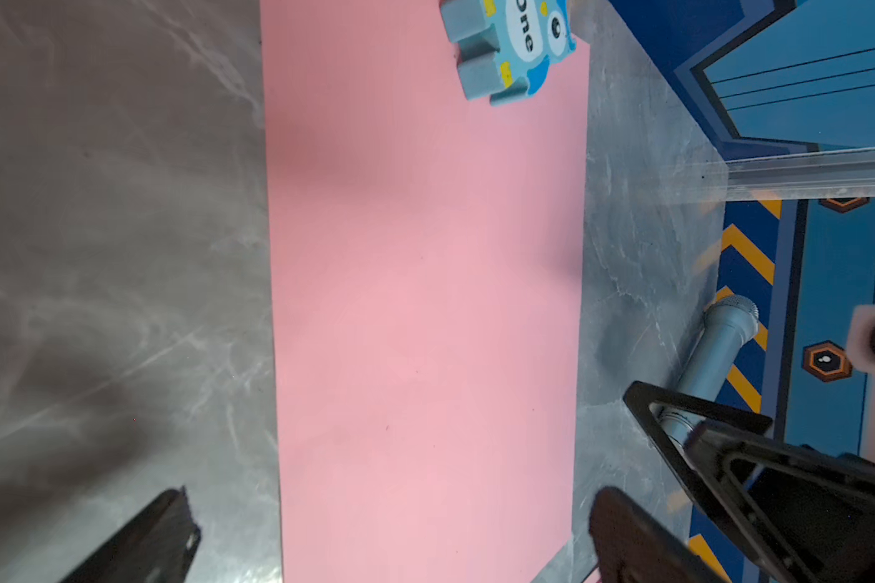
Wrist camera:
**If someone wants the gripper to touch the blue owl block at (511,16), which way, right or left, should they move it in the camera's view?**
right

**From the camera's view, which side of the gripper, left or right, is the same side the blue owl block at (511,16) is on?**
right

